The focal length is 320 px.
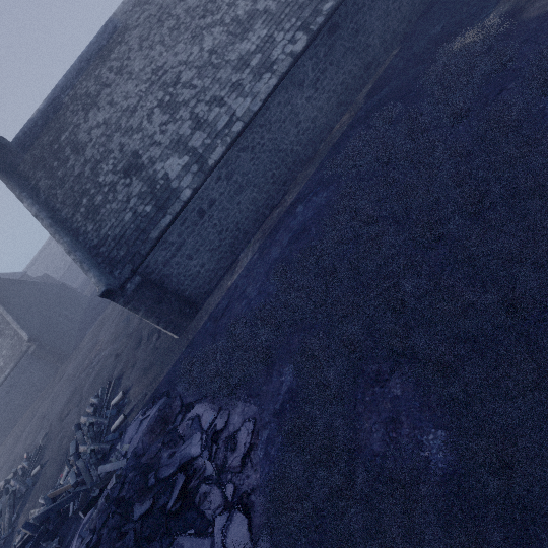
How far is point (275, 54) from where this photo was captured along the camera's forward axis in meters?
11.7

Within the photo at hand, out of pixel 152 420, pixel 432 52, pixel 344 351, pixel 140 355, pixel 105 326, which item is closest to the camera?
pixel 344 351

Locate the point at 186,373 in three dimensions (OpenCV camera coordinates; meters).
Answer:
(-2.58, 2.92, 9.52)

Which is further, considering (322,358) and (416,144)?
(416,144)

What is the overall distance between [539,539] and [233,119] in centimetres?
1236

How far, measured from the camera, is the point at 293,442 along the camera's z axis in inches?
225

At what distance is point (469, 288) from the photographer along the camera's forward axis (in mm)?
5001

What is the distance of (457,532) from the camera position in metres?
3.52

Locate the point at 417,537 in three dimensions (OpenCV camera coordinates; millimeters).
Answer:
(1582, 2905, 3655)

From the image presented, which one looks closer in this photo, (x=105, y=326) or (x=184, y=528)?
(x=184, y=528)

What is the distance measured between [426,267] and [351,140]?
6420 millimetres

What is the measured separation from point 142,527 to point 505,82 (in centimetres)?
1237

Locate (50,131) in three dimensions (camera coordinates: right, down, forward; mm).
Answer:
(-9560, -6092, 13636)

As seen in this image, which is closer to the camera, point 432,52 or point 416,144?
point 416,144

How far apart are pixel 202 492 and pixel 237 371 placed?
251 centimetres

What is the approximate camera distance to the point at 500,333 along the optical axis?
15.0 ft

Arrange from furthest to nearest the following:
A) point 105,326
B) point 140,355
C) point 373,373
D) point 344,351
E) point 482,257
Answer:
point 105,326 → point 140,355 → point 344,351 → point 373,373 → point 482,257

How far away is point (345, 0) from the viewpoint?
38.8 ft

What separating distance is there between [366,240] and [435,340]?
294cm

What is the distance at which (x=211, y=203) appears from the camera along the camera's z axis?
39.2 feet

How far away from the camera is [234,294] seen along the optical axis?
1114cm

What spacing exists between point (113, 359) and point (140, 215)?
9393mm

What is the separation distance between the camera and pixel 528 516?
3288mm
